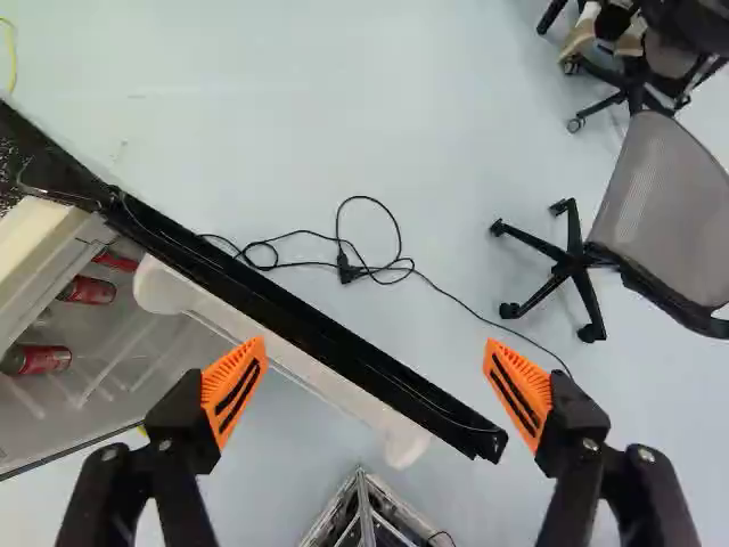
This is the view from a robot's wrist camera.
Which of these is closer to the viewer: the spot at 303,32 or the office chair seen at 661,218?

The office chair seen at 661,218.

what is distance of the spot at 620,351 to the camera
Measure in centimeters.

Approx. 118 cm.

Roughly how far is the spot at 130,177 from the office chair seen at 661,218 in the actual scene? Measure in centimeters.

Approx. 179 cm.

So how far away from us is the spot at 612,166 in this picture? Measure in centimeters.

Approx. 141 cm.

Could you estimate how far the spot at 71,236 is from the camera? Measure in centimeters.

Approx. 27 cm.

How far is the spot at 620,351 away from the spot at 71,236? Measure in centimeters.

Approx. 169 cm.

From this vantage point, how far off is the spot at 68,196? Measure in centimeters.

Approx. 25 cm.

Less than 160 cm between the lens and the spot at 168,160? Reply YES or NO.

YES.

